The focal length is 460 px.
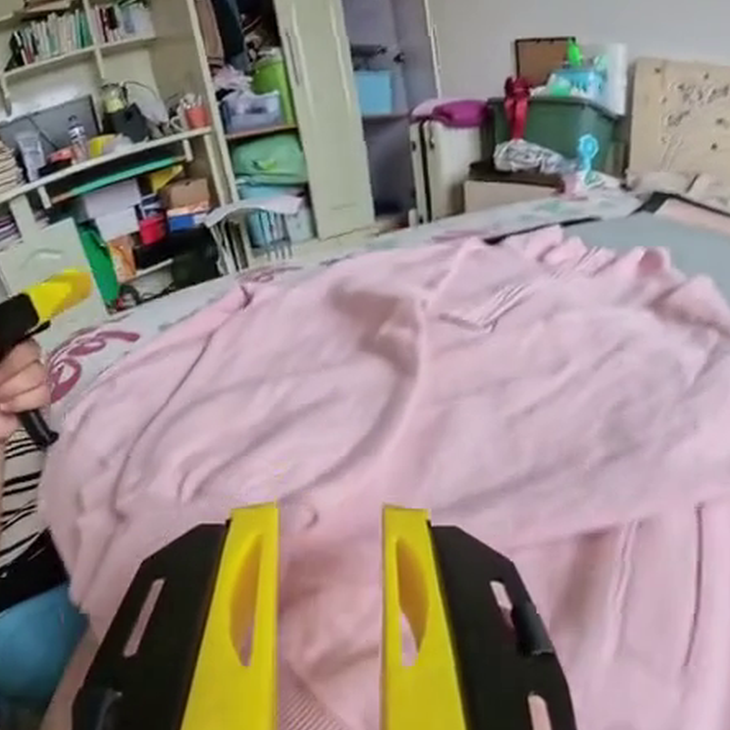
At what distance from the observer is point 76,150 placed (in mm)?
2200

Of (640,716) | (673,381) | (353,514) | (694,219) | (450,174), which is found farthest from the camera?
(450,174)

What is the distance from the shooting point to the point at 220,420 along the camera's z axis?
0.400 metres

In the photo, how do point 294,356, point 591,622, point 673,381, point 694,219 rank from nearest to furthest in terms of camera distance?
point 591,622 → point 673,381 → point 294,356 → point 694,219

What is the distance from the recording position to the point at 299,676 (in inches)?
6.83

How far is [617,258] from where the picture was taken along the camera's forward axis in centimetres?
70.2

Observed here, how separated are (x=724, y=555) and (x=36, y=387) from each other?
0.544 m

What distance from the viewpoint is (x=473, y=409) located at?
1.186 feet

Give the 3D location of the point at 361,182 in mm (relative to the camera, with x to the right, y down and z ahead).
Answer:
(-8, -1272, 3227)

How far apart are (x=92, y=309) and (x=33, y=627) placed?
2166mm

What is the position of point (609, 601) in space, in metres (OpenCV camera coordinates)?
(0.128, 0.110, 0.197)

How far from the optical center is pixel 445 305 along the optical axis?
563mm

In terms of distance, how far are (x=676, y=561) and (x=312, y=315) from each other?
18.48 inches

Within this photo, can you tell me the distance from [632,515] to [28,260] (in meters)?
2.755

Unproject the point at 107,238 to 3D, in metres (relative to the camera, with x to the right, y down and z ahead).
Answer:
(-1.492, -0.846, 2.571)

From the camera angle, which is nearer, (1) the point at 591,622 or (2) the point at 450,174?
(1) the point at 591,622

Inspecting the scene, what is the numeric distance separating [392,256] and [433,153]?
86.84 inches

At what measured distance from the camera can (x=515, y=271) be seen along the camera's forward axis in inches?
27.09

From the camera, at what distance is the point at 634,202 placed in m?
1.666

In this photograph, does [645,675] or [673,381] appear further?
[673,381]

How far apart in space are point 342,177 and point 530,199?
4.585ft

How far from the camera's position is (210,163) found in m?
2.618

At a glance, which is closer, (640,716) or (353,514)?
(640,716)
